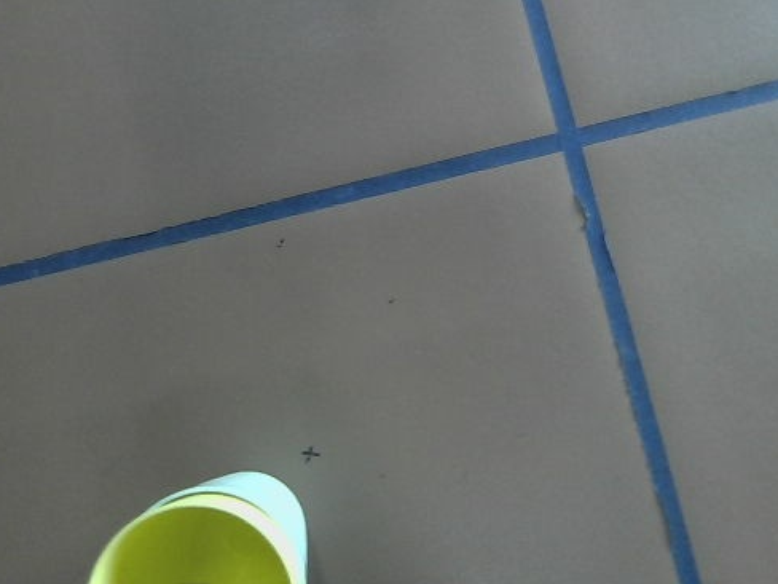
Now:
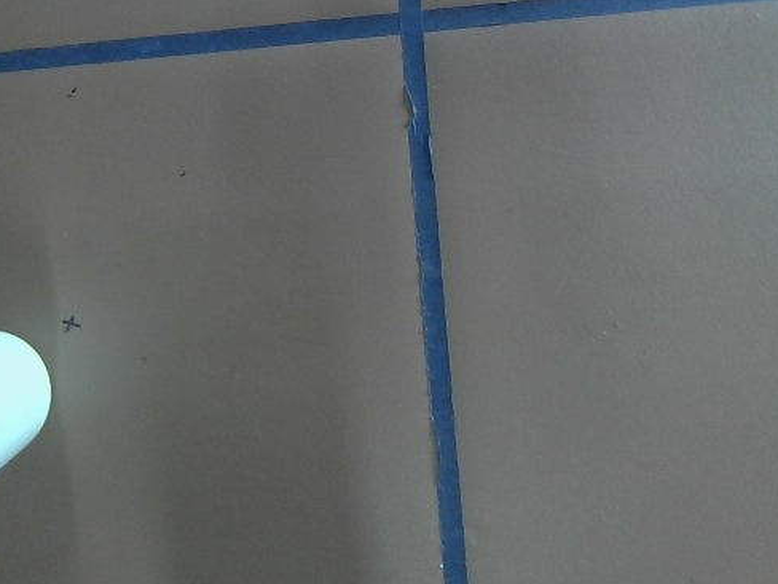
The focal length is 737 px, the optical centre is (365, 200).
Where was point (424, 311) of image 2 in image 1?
[630, 392]
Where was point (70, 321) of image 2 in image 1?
[310, 451]
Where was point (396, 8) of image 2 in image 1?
[554, 129]
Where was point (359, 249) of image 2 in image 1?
[561, 345]
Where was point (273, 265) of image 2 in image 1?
[486, 371]
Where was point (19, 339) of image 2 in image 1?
[269, 475]
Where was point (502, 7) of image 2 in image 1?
[645, 115]
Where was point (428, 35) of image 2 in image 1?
[586, 148]
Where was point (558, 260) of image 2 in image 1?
[738, 328]
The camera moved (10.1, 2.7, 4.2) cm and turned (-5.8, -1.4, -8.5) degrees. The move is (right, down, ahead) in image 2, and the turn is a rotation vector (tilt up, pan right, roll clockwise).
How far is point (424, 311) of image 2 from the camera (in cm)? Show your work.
Match in image 1: (630, 392)
Lens distortion: small
Without the rotation = (630, 392) rotated by (5.8, 1.4, 8.5) degrees = (618, 353)
Parallax in x = 618 - 424 = 194 px
Pixels from centre = 618 - 365 = 253 px
Depth = (focal length * move right - pixels from centre * move ahead) / parallax = (737 * 10.1 - 253 * 4.2) / 194 = (7443.7 - 1062.6) / 194 = 6381.1 / 194 = 32.9 cm
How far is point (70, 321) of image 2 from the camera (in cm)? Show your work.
Match in image 1: (310, 451)
Lens distortion: small
Without the rotation = (310, 451) rotated by (5.8, 1.4, 8.5) degrees = (299, 361)
Parallax in x = 299 - 70 = 229 px
Pixels from centre = 299 - 365 = -66 px
Depth = (focal length * move right - pixels from centre * move ahead) / parallax = (737 * 10.1 - (-66) * 4.2) / 229 = (7443.7 - (-277.2)) / 229 = 7720.9 / 229 = 33.7 cm
